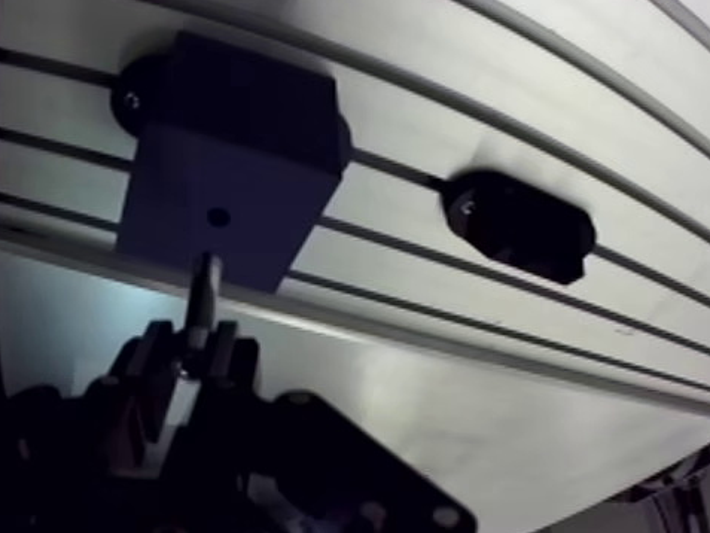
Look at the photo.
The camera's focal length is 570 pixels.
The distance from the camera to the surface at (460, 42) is twenty-four centimetres.
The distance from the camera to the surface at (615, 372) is forty-seven centimetres.
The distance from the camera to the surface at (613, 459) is sixty-one centimetres.
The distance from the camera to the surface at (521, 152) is twenty-nine centimetres.
